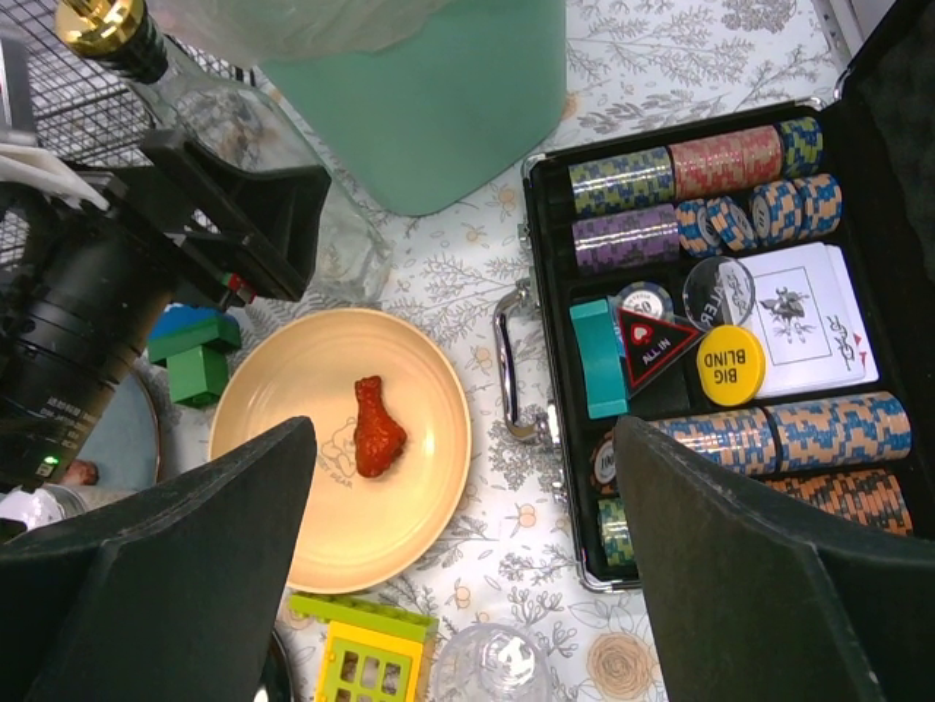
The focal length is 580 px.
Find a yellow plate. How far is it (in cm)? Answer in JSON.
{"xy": [338, 446], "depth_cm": 42.5}
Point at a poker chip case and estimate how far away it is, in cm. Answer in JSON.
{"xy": [731, 293], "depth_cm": 36.6}
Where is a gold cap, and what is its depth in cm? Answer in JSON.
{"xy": [101, 27], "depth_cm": 21.5}
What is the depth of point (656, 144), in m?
0.400
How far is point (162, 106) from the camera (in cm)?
24.9
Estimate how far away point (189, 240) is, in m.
0.254
